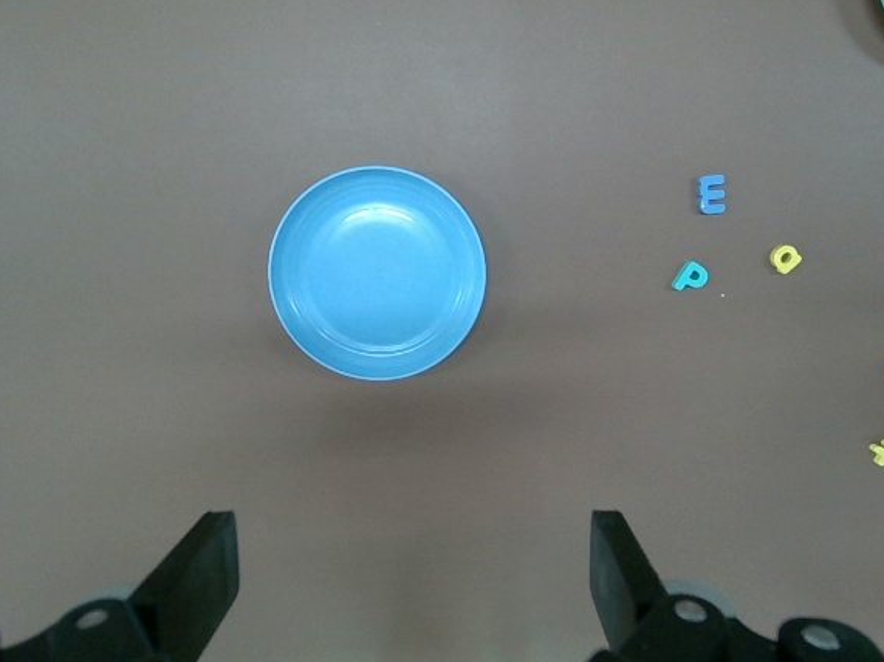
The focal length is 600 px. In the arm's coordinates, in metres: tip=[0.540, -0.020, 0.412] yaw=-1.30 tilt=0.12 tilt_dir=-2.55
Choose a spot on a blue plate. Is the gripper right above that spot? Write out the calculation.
Blue plate: pixel (378, 266)
Spot straight below the gripper: (426, 275)
Error right in the picture: about -0.045 m
Error up in the picture: about 0.010 m
Picture right, in the arm's axes = (cos(yaw), sin(yaw)) = (cos(-1.30), sin(-1.30)) = (0.267, -0.964)
Picture up, in the arm's axes = (-sin(yaw), cos(yaw)) = (0.964, 0.267)
Move = error right * picture right + error up * picture up = -0.045 * (0.267, -0.964) + 0.010 * (0.964, 0.267) = (-0.002, 0.046) m
Target = tip + move = (0.540, -0.020) + (-0.002, 0.046) = (0.538, 0.026) m
Length of the move = sqrt((-0.002)^2 + 0.046^2) = 0.046 m
Lined up (within 0.02 m)? 0.046 >= 0.02, so no
